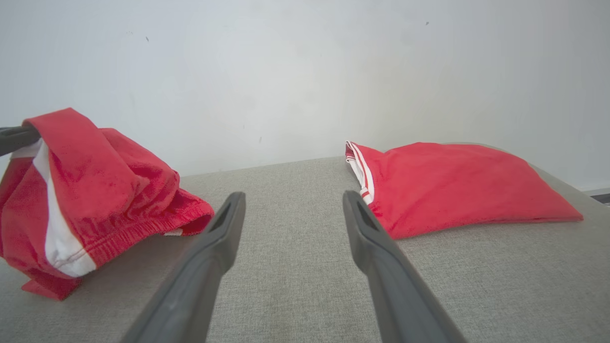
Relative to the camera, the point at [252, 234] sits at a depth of twenty-six centimetres.
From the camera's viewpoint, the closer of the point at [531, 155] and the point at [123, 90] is the point at [123, 90].
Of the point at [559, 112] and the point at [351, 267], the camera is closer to the point at [351, 267].
